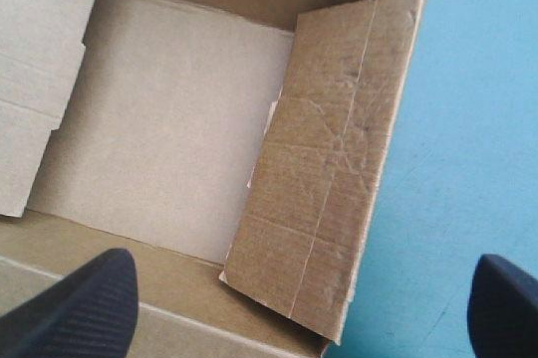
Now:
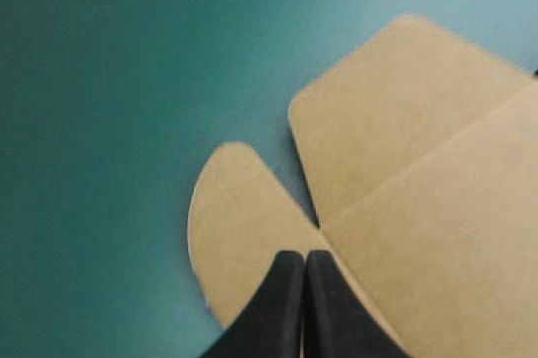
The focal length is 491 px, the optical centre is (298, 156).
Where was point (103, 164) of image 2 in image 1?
hidden
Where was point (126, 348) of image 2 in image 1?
out of view
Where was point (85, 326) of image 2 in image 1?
out of view
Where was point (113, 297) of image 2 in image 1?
out of view
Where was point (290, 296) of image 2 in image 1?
on the gripper
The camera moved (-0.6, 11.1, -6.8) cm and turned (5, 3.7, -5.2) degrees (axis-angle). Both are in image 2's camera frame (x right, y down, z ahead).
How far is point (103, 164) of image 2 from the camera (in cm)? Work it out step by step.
In image 1: hidden, so can't triangulate
Estimated depth ≈ 39.3 cm
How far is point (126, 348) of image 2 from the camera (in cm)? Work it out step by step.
In image 1: out of view, so can't triangulate
Estimated depth ≈ 35.9 cm
